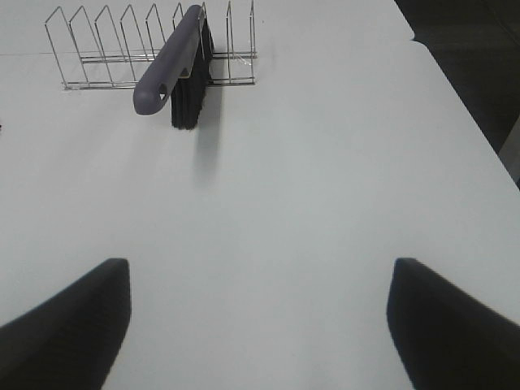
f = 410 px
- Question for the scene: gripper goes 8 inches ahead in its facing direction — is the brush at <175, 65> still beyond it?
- yes
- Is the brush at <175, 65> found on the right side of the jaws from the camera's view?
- no
